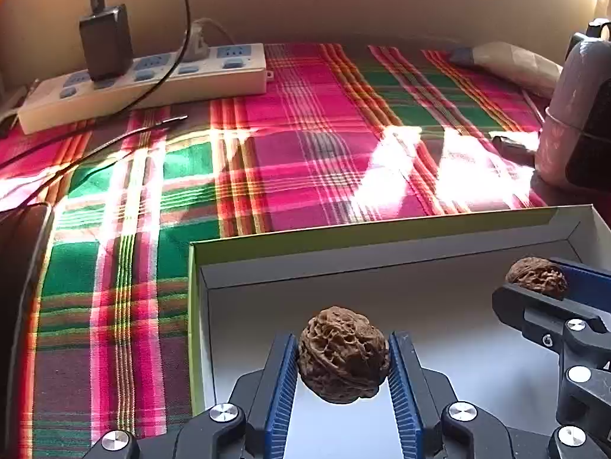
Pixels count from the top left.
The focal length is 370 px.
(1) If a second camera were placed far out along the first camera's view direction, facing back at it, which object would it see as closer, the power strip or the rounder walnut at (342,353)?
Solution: the power strip
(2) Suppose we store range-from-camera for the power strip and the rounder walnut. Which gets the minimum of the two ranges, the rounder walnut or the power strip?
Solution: the rounder walnut
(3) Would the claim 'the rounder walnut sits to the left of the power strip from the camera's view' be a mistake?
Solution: yes
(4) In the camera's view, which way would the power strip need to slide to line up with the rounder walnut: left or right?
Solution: right
